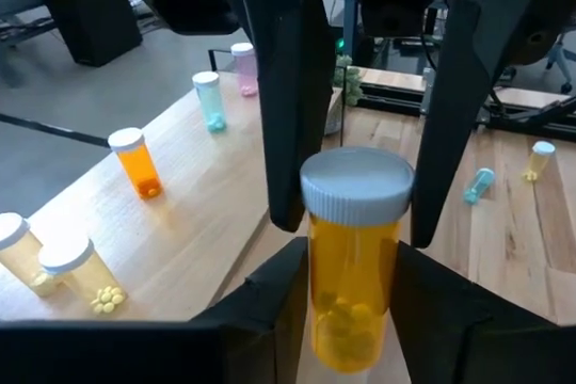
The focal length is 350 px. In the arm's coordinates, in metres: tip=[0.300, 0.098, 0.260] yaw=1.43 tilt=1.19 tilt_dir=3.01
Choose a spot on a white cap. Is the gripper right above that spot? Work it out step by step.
White cap: at (356, 179)
Going straight down, the gripper lands at: (351, 254)
Offset right in the picture: about -0.001 m
Offset up in the picture: about -0.003 m
Picture right, in the arm's axes = (cos(yaw), sin(yaw)) = (cos(1.43), sin(1.43)) = (0.140, 0.990)
Picture up, in the arm's axes = (-sin(yaw), cos(yaw)) = (-0.990, 0.140)
Move = offset right * picture right + offset up * picture up = -0.001 * (0.140, 0.990) + (-0.003) * (-0.990, 0.140) = (0.003, -0.001) m
Goal = tip + move = (0.300, 0.098) + (0.003, -0.001) = (0.303, 0.097) m
Length of the move = sqrt(0.003^2 + (-0.001)^2) = 0.003 m
Lined up (within 0.02 m)? 0.003 < 0.02, so yes
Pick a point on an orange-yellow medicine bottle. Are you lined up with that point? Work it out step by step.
Orange-yellow medicine bottle: at (127, 139)
Going straight down, the gripper lands at: (351, 254)
Offset right in the picture: about -0.168 m
Offset up in the picture: about 0.169 m
Picture right, in the arm's axes = (cos(yaw), sin(yaw)) = (cos(1.43), sin(1.43)) = (0.140, 0.990)
Picture up, in the arm's axes = (-sin(yaw), cos(yaw)) = (-0.990, 0.140)
Move = offset right * picture right + offset up * picture up = -0.168 * (0.140, 0.990) + 0.169 * (-0.990, 0.140) = (-0.191, -0.143) m
Goal = tip + move = (0.300, 0.098) + (-0.191, -0.143) = (0.109, -0.045) m
Length of the move = sqrt((-0.191)^2 + (-0.143)^2) = 0.239 m
Lined up (within 0.02 m)? 0.239 >= 0.02, so no
